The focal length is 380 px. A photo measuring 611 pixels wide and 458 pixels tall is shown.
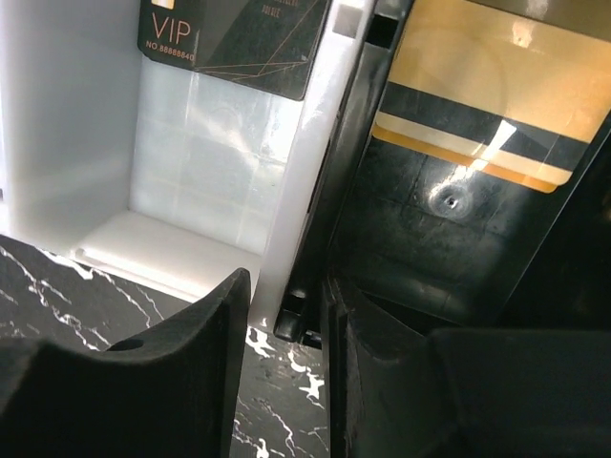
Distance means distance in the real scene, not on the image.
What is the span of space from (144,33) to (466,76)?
154 millimetres

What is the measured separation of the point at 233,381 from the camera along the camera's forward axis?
11.6 centimetres

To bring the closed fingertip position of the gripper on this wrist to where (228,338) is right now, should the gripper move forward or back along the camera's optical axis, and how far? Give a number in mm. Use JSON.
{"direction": "back", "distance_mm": 41}

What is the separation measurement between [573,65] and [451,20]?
0.05m

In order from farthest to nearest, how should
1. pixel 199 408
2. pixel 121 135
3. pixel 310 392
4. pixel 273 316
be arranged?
pixel 310 392 > pixel 121 135 > pixel 273 316 > pixel 199 408

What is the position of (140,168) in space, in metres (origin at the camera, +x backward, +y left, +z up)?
(-0.217, 0.096, 0.037)

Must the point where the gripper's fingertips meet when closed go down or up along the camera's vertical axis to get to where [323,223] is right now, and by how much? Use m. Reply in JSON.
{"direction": "up", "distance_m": 0.020}

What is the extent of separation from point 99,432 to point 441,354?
0.04 metres

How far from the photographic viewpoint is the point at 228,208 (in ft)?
0.71

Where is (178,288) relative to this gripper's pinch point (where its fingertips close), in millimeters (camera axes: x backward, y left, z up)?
(-35, 55, -11)

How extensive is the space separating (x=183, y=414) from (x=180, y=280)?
0.13m

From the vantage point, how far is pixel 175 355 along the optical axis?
64 mm

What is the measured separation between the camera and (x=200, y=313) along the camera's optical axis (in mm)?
94

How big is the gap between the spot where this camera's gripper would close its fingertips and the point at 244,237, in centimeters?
7.7

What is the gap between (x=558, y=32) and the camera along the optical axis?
0.14 meters

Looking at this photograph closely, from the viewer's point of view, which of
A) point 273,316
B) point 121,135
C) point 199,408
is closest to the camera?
point 199,408

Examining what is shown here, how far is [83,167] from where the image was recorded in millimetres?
182

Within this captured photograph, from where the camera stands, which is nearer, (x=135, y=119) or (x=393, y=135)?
(x=393, y=135)

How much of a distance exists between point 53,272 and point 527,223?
0.962 feet

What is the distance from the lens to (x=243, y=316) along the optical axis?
0.445ft

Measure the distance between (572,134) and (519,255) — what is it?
0.207 ft

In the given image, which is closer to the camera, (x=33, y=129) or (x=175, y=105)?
(x=33, y=129)

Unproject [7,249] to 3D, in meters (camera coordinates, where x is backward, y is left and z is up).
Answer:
(-0.256, 0.207, -0.012)

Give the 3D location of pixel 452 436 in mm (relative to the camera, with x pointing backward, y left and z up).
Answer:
(-37, -14, -20)

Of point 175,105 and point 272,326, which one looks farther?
point 175,105

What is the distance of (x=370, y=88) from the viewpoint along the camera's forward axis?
0.397 ft

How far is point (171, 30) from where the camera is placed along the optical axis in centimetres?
18.1
